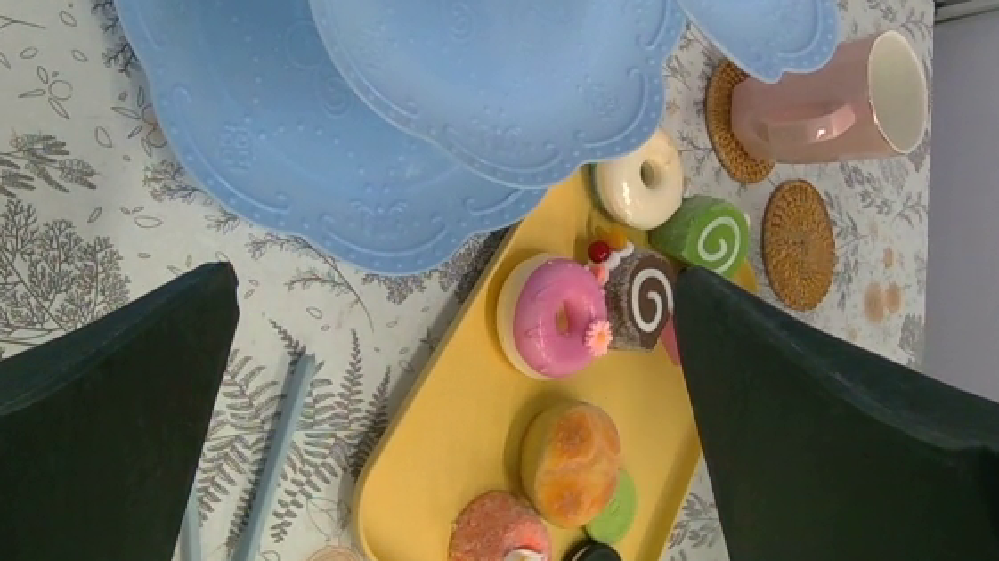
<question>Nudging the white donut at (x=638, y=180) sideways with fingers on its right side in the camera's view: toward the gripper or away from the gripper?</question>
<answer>Toward the gripper.</answer>
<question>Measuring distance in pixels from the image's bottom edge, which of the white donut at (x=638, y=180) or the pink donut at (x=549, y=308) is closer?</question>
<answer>The pink donut.</answer>
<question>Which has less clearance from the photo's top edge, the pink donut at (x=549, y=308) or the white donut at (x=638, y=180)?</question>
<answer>The white donut.</answer>
